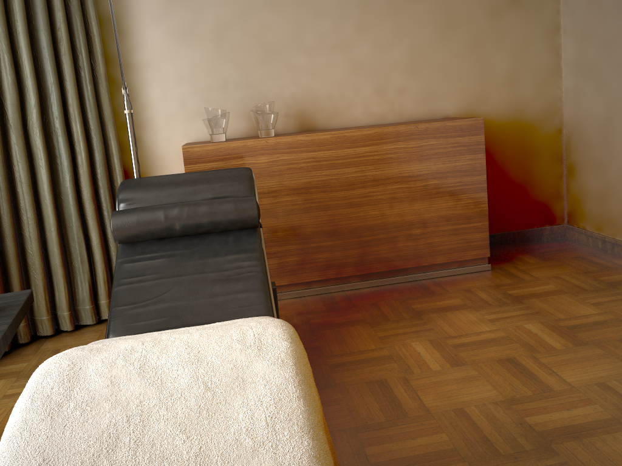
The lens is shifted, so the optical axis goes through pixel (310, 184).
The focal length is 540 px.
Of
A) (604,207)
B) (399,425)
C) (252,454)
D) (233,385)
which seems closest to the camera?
(252,454)

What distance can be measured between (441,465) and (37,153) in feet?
7.36

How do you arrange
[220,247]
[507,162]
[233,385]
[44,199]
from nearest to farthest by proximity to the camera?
[233,385], [220,247], [44,199], [507,162]

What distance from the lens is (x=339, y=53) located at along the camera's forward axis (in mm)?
3290

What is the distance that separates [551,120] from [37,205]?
3.14m

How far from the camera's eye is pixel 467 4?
3381 mm

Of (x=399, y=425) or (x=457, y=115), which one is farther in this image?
(x=457, y=115)

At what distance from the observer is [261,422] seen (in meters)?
1.02

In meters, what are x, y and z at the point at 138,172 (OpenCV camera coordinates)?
(-0.80, -0.06, 2.50)

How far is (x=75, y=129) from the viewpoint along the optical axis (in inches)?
108

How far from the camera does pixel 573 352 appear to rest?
6.85 ft

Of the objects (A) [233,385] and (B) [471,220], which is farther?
(B) [471,220]

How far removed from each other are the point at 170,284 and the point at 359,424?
2.67 ft

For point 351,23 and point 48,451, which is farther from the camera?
point 351,23

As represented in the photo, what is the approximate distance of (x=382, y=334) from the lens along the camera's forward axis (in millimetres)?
2405

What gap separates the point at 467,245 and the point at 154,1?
229 centimetres

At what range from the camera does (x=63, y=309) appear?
2720 millimetres

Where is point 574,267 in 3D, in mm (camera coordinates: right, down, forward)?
(1508, 473, 3072)

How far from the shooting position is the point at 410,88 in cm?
339

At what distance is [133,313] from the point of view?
1.86m

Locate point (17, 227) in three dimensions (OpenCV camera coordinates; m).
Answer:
(-1.45, 0.21, 2.64)

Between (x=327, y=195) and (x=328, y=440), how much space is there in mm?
1731

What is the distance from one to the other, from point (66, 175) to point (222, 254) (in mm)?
1136
